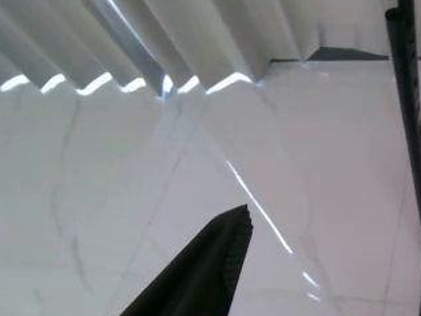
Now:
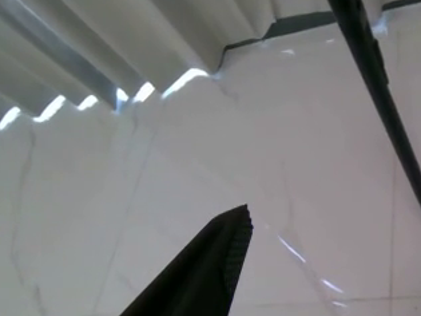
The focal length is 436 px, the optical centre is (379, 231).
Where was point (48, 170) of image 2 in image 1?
[92, 137]
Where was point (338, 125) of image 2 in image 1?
[361, 151]
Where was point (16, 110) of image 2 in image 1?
[61, 78]
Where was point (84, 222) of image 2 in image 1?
[124, 192]
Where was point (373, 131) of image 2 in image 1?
[389, 163]
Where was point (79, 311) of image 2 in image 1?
[113, 268]
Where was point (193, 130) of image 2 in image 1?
[232, 129]
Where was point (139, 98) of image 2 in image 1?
[184, 89]
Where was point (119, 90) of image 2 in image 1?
[167, 79]
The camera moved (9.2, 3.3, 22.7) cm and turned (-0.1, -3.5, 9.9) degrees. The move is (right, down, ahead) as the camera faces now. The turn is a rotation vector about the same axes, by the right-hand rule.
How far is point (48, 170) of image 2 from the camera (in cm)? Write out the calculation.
Same point in image 1: (92, 137)
Lens distortion: too large to triangulate
Estimated depth ≈ 142.6 cm
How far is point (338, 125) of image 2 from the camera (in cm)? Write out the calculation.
Same point in image 1: (361, 151)
Lens distortion: small
With the camera's turn undone = (361, 151) rotated by (0.1, 3.5, -9.9) degrees = (374, 152)
Disparity in x = 374 - 338 = 36 px
Pixels from centre = 374 - 379 = -5 px
Depth = (focal length · move right - pixels from centre · move ahead) / disparity = (436 · 9.2 - (-5) · 22.7) / 36 = (4011.2 - (-113.5)) / 36 = 4124.7 / 36 = 114.6 cm
